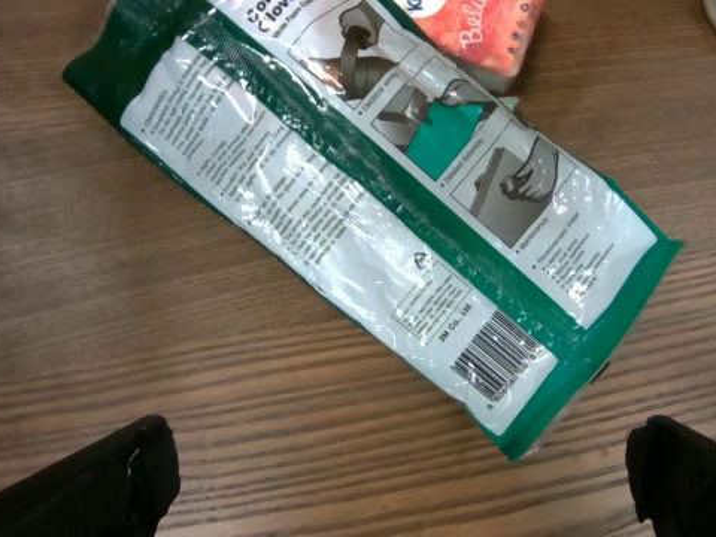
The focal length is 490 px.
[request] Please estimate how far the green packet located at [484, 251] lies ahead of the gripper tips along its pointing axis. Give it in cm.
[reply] 13.4
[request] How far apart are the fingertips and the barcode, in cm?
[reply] 14.3
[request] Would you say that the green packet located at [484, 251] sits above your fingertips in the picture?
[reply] yes
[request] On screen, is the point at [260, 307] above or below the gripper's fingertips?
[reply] above
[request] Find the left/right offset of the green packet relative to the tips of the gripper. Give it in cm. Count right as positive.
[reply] +3.5
